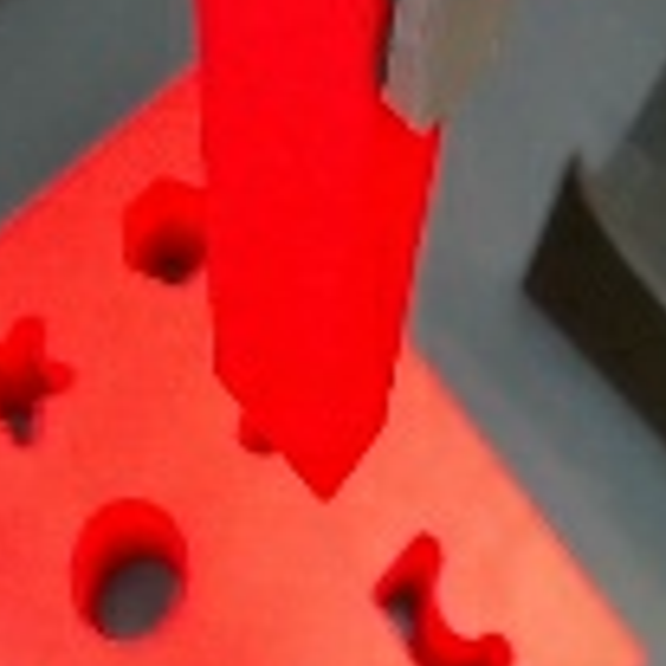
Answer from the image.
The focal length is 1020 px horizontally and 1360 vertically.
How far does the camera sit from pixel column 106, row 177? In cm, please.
I'd say 37.6 cm.
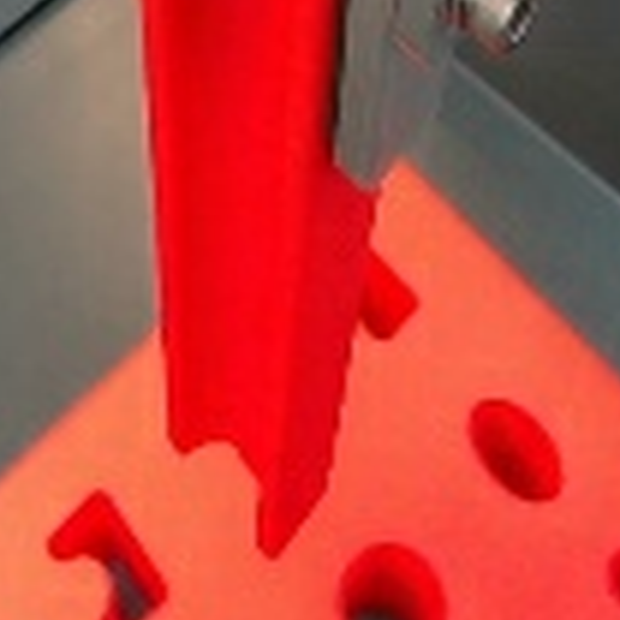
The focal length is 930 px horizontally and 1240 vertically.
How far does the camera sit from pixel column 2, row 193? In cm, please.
I'd say 45.3 cm.
